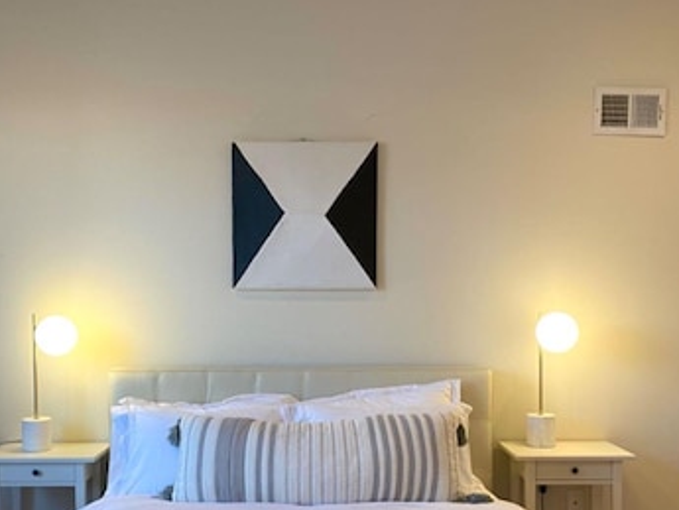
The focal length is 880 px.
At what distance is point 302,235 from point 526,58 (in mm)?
1149

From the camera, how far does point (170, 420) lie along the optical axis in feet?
10.2

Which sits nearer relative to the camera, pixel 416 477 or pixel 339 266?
pixel 416 477

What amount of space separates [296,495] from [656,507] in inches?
65.9

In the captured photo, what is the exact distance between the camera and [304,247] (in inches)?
141

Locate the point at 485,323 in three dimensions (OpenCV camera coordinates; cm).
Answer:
(59, 28, 363)

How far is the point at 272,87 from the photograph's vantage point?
364cm

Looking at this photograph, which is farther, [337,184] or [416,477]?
[337,184]

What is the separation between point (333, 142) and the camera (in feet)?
11.9

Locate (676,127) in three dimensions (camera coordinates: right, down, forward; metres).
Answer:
(1.36, -0.51, 3.70)

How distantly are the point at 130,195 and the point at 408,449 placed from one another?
1.55m

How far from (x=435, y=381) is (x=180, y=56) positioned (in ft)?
5.45

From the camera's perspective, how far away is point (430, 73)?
3663 mm

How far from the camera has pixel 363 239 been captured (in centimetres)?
360

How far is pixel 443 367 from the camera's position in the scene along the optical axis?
3578mm

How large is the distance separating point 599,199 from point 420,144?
76cm

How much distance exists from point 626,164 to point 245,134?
155 centimetres

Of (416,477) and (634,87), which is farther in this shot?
(634,87)

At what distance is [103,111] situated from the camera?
360 centimetres

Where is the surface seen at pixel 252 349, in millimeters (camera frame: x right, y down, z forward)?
(-356, 388, 3588)

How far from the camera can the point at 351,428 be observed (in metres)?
2.95
